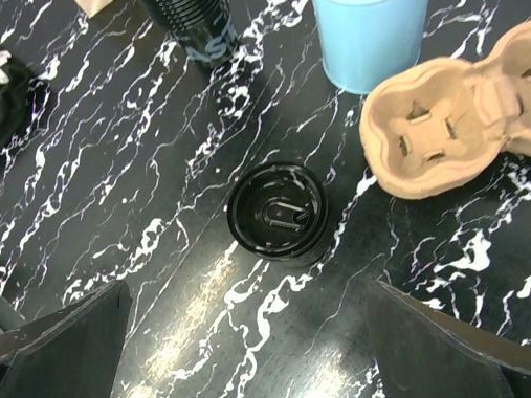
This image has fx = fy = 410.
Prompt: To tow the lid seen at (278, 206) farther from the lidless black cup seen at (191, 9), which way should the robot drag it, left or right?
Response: right

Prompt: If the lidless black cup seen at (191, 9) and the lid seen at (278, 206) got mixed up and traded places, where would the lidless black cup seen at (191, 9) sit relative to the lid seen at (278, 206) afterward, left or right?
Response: right

